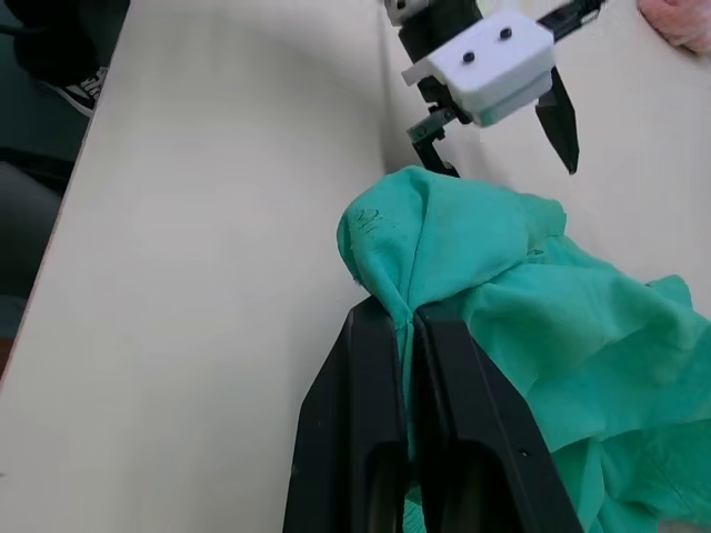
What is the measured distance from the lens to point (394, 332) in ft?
0.26

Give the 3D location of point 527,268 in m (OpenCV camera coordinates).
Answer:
(0.051, 0.000, 0.125)

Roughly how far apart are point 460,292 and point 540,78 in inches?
5.95

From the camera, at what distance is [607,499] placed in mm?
193

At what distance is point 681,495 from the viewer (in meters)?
0.19

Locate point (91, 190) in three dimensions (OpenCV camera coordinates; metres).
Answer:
(-0.127, -0.038, 0.214)

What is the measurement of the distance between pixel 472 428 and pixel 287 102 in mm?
264

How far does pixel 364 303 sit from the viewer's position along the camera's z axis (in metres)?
0.09

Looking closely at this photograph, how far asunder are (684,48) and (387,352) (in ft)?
2.67

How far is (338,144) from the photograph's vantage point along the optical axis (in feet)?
0.94

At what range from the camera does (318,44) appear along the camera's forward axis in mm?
318

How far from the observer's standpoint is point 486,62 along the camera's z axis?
204 millimetres

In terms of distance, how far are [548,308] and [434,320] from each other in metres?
0.06

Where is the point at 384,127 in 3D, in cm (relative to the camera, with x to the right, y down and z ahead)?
(2.5, -10.0, 31.0)

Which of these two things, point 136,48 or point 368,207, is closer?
point 368,207

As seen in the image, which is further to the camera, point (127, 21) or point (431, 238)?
point (127, 21)

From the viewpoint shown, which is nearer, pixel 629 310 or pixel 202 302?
pixel 629 310

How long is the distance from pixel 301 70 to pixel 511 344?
0.828 feet

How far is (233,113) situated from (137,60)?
0.203ft

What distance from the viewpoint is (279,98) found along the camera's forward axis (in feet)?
0.93

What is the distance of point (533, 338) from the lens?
0.12 m

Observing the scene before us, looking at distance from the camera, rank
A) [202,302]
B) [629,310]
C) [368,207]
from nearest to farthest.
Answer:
[368,207] → [629,310] → [202,302]

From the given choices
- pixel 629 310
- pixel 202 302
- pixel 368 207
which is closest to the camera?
pixel 368 207
